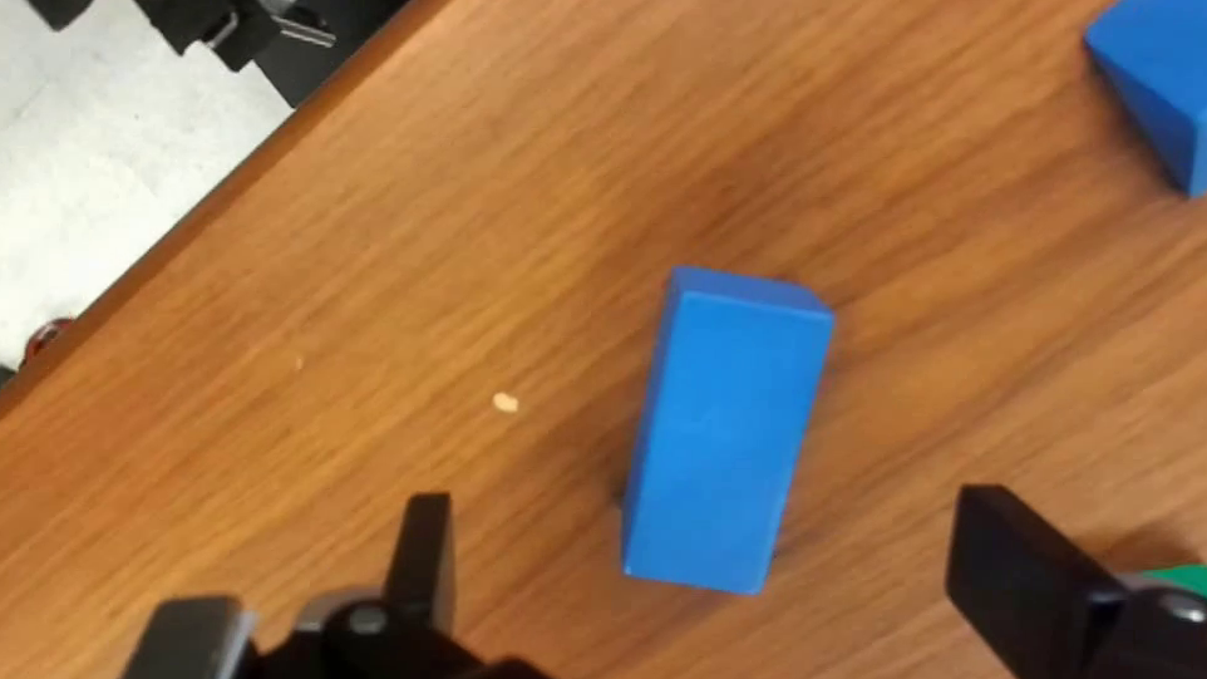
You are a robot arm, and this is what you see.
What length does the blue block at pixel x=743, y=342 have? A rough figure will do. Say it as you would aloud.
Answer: sixty-four millimetres
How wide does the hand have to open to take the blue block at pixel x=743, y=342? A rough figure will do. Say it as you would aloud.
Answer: thirty-one millimetres
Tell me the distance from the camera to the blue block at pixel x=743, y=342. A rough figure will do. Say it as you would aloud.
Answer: one hundred seventy-five millimetres
